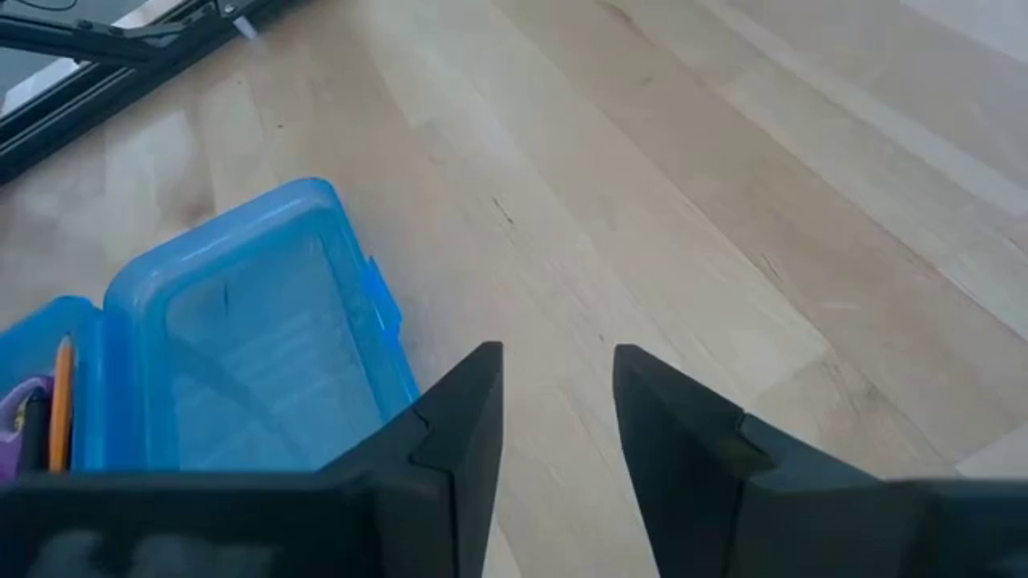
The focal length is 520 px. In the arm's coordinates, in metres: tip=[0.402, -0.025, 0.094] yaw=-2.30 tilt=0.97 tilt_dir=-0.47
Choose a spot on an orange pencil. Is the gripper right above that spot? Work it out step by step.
Orange pencil: pixel (66, 352)
Where the gripper would land: (638, 478)
Gap right in the image ~ -0.279 m
Gap up in the image ~ 0.072 m
Image right, in the arm's axes = (cos(yaw), sin(yaw)) = (cos(-2.30), sin(-2.30)) = (-0.666, -0.746)
Image up, in the arm's axes = (-sin(yaw), cos(yaw)) = (0.746, -0.666)
Move = gap right * image right + gap up * image up = -0.279 * (-0.666, -0.746) + 0.072 * (0.746, -0.666) = (0.240, 0.160) m
Goal = tip + move = (0.402, -0.025) + (0.240, 0.160) = (0.642, 0.135) m
Length of the move = sqrt(0.240**2 + 0.160**2) = 0.288 m
Lined up (within 0.02 m)? 0.288 >= 0.02, so no
